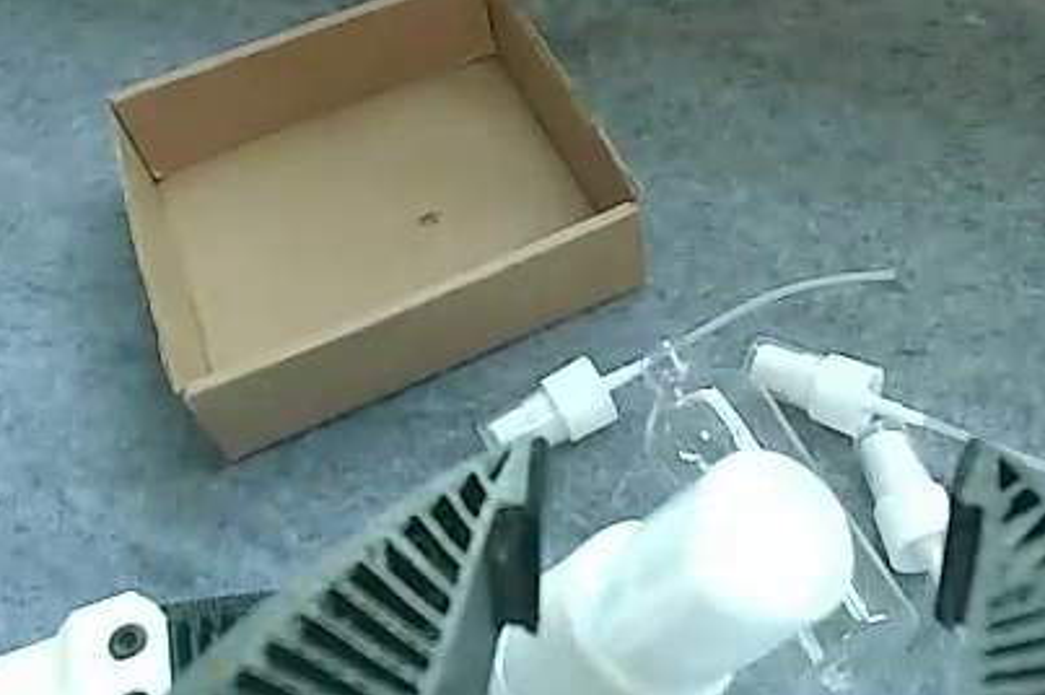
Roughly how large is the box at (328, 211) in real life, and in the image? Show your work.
True size: about 16.0 cm
Edge pixels: (146, 288), (581, 105)
Size in pixels = sqrt((581 - 146)^2 + (288 - 105)^2) = 472 px
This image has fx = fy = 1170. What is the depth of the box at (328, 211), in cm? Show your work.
Distance = focal length * true size / size in pixels = 1170 * 16.0 / 472 = 39.7 cm
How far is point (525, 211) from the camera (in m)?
0.437
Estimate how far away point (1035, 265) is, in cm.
40.4
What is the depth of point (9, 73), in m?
0.516
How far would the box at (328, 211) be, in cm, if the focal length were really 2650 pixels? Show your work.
Distance = focal length * true size / size in pixels = 2650 * 16.0 / 472 = 89.8 cm
